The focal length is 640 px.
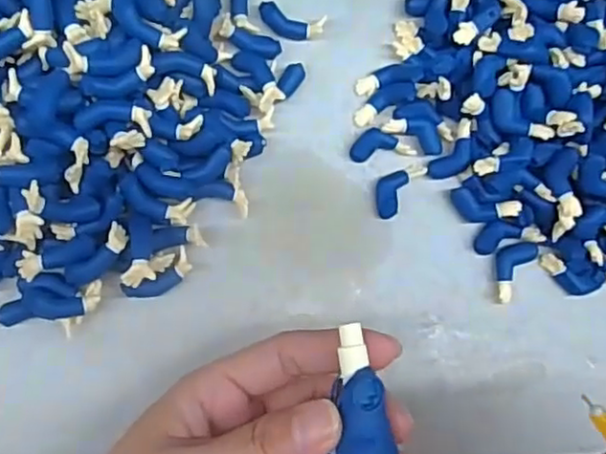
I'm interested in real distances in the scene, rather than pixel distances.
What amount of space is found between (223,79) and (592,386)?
207 mm

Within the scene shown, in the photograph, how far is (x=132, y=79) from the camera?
230 millimetres

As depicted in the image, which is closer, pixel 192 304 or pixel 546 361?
pixel 192 304

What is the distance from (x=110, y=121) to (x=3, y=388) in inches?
4.35

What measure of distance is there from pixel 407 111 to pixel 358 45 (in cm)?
3.7

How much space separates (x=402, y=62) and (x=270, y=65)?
6.0cm

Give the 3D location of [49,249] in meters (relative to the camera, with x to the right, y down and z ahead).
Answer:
(-0.097, 0.009, 0.236)

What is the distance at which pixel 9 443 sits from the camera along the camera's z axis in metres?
0.239

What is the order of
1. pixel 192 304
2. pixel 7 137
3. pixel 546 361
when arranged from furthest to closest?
pixel 546 361, pixel 192 304, pixel 7 137

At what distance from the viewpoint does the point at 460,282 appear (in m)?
0.284

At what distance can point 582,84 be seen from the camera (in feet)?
0.914

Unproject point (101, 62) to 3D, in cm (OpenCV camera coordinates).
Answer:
(-7.3, -6.0, 22.3)

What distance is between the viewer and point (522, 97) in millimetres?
277

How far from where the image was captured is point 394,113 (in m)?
0.282

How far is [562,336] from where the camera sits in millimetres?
293

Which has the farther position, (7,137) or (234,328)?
(234,328)

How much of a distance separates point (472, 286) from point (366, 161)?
7.1 cm

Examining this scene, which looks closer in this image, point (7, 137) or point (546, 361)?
point (7, 137)

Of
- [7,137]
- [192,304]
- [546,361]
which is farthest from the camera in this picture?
[546,361]

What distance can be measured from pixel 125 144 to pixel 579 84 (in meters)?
0.191

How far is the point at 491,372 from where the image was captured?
0.936 ft

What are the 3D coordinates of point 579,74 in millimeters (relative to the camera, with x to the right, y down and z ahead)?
(116, -65, 278)

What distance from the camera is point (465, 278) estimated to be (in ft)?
0.935
